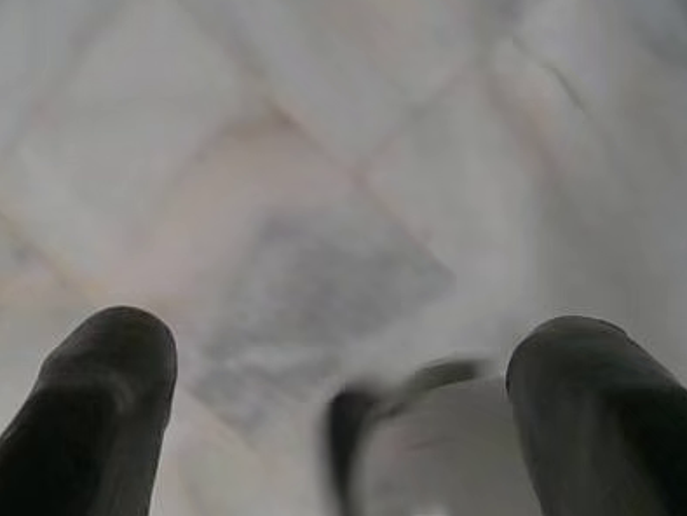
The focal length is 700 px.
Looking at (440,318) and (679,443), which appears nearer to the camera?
(679,443)

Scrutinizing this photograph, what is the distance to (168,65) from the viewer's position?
2.115 feet

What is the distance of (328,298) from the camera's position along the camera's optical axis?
0.636 metres

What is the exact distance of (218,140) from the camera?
642 millimetres

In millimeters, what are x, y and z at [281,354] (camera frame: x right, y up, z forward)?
(-57, -88, 626)

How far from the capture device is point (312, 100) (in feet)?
2.151

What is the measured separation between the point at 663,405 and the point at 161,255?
1.927 ft

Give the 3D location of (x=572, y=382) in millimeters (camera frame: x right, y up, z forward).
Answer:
(27, -15, 85)

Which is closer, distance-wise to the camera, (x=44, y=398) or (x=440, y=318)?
(x=44, y=398)

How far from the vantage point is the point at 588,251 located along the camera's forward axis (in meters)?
0.663

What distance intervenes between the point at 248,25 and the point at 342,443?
1.279ft

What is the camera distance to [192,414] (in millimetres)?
613

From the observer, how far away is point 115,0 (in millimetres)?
648

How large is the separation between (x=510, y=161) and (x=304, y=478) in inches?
13.55

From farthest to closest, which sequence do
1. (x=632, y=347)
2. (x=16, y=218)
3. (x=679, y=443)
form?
1. (x=16, y=218)
2. (x=632, y=347)
3. (x=679, y=443)

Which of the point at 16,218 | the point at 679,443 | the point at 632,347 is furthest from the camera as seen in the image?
the point at 16,218

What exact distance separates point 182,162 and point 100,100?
94 mm

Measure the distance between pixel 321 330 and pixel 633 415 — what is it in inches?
22.20

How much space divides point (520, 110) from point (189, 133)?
0.997 feet

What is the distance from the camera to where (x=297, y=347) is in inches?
24.72

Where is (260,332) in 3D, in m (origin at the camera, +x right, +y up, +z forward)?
(-0.076, -0.068, 0.627)

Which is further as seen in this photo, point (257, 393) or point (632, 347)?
point (257, 393)

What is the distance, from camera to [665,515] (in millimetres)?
63
